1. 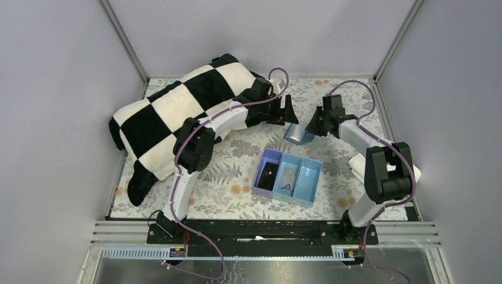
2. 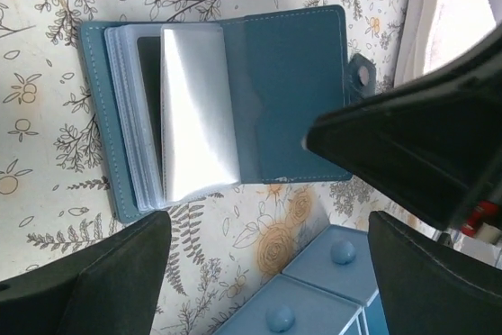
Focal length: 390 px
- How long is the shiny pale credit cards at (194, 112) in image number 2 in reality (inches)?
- About 3.6 in.
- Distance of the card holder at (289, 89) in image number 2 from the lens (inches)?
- About 8.5 in.
